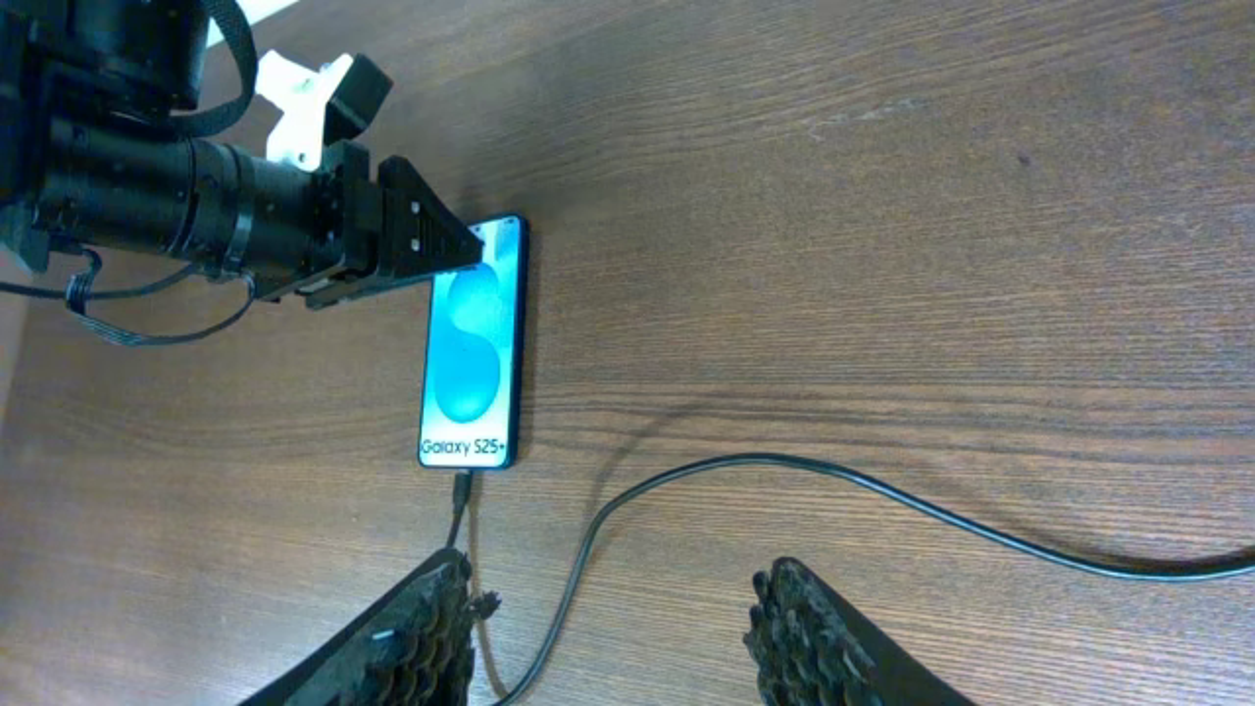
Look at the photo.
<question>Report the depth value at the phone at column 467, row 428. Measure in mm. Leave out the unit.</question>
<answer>388</answer>
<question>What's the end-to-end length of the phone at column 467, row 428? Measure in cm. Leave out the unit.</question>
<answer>15</answer>
